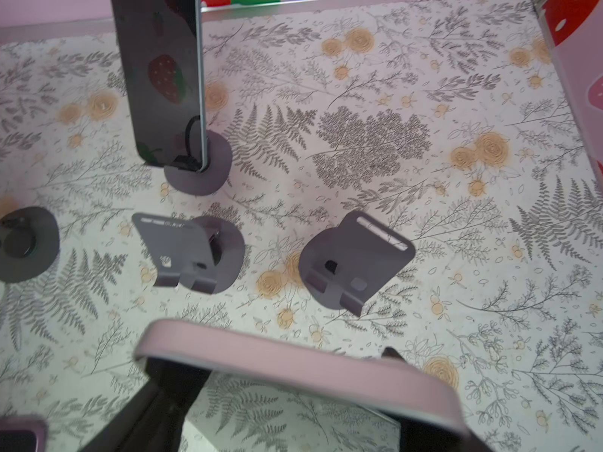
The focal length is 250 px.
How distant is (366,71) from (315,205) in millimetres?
193

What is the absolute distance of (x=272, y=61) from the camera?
341mm

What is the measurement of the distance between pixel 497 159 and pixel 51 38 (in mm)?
624

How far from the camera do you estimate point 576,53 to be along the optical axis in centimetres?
39.9

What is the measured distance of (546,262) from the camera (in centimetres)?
31.7

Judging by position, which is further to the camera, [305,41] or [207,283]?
[305,41]

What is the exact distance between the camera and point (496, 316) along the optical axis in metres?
0.302

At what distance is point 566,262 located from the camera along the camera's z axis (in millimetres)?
318

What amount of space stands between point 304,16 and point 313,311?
377 mm

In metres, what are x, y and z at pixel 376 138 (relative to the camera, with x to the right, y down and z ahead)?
(0.095, -0.106, 0.331)

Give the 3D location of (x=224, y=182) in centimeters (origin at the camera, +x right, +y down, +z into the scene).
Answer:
(-9.7, -5.0, 30.8)

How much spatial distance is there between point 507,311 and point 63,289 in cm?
50.4

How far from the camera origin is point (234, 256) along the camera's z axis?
0.294 meters

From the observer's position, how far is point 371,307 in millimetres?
295

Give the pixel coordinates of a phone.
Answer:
[296, 364]

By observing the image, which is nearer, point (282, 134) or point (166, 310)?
point (166, 310)

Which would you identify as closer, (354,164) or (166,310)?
(166,310)

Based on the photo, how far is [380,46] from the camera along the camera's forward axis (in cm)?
35.5
